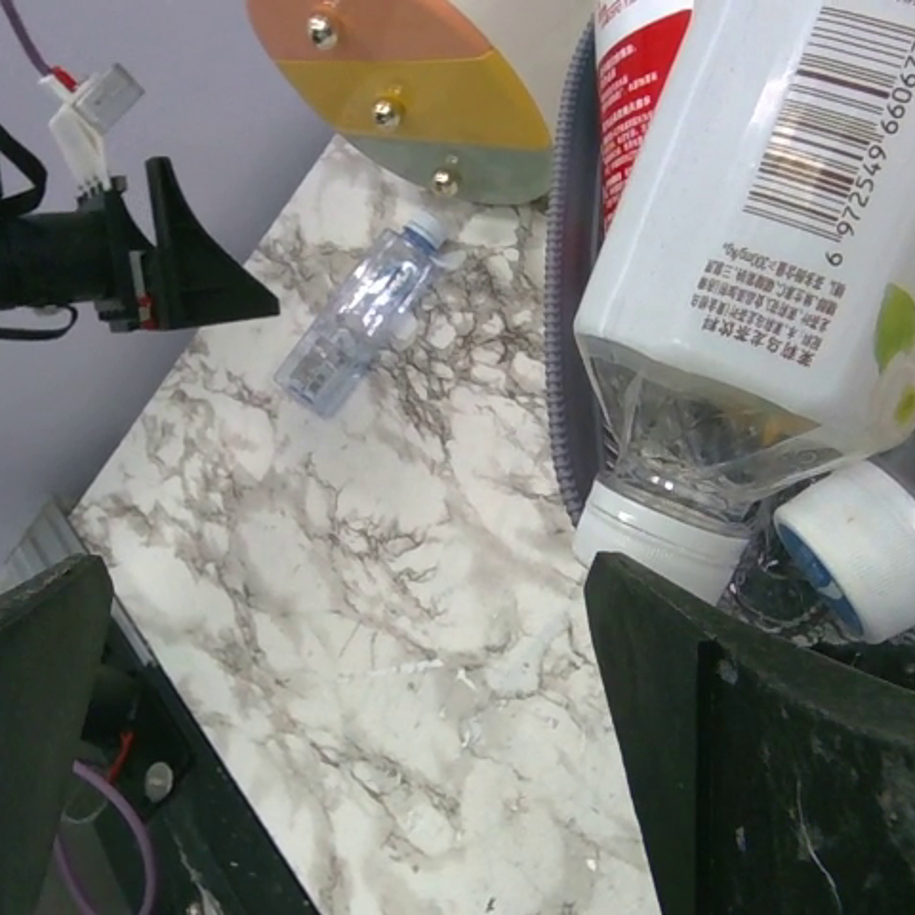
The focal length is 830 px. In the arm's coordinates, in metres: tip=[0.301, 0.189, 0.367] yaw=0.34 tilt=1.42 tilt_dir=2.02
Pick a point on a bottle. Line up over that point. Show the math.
Bottle: at (860, 115)
Spot straight below the gripper: (777, 785)
Gap right in the image ≈ 0.097 m
Gap up in the image ≈ 0.047 m
Image right, in the arm's axes = (cos(yaw), sin(yaw)) = (cos(0.34), sin(0.34)) = (0.943, 0.333)
Image up, in the arm's axes = (-sin(yaw), cos(yaw)) = (-0.333, 0.943)
Move = gap right × image right + gap up × image up = 0.097 × (0.943, 0.333) + 0.047 × (-0.333, 0.943) = (0.076, 0.077) m
Goal = tip + move = (0.301, 0.189) + (0.076, 0.077) = (0.377, 0.266) m
Distance to move = √(0.076² + 0.077²) = 0.108 m
Lined up before moving (within 0.02 m)? 0.108 ≥ 0.02, so no
